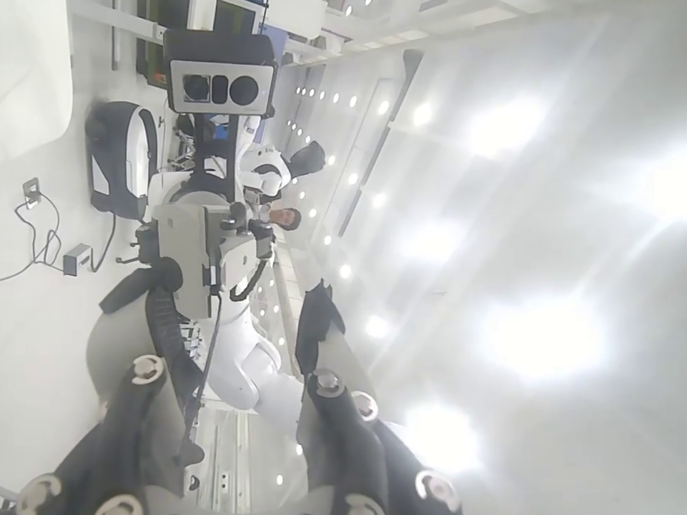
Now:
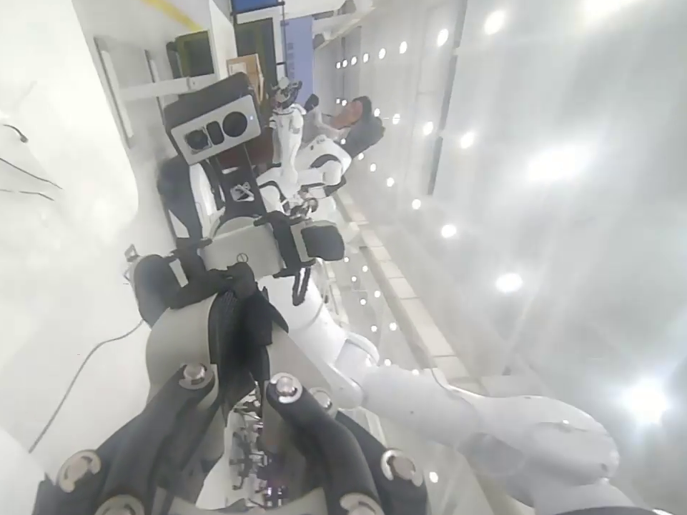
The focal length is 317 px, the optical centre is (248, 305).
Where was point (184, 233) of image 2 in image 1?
[104, 189]
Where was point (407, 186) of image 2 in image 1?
[324, 222]
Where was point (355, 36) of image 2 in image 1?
[318, 72]
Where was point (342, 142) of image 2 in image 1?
[287, 159]
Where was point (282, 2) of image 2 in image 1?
[265, 4]
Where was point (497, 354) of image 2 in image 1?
hidden
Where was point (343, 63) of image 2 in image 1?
[302, 91]
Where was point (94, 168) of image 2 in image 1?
[24, 53]
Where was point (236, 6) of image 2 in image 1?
out of view
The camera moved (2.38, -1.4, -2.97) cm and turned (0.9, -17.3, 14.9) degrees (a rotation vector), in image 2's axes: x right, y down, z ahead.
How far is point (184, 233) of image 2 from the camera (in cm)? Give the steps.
Same point in image 1: (104, 189)
Lens distortion: small
With the camera's turn undone = (104, 189) rotated by (-0.9, 17.3, -14.9) degrees = (187, 230)
Shift in x = 187 - 184 = 3 px, too small to triangulate
Depth ≈ 233.5 cm
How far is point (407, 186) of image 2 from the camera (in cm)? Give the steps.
Same point in image 1: (324, 222)
Lens distortion: small
With the camera's turn undone = (324, 222) rotated by (-0.9, 17.3, -14.9) degrees = (407, 186)
Shift in x = 407 - 407 = 0 px, too small to triangulate
Depth ≈ 581.9 cm
